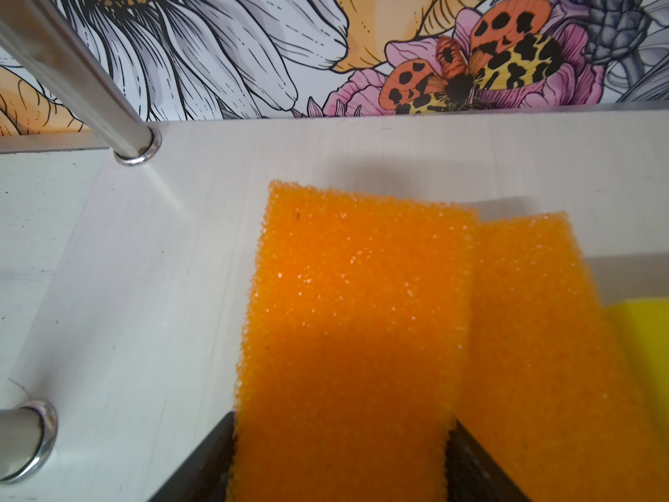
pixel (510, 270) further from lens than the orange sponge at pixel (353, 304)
Yes.
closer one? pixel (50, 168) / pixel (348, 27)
Pixel (348, 27).
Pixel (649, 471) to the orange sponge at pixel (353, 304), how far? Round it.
11 cm.
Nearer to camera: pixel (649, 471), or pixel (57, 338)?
Pixel (649, 471).
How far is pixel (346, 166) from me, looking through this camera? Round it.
17 cm.
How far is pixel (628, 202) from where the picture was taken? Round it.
15 cm.
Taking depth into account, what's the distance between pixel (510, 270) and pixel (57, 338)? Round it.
22 cm.
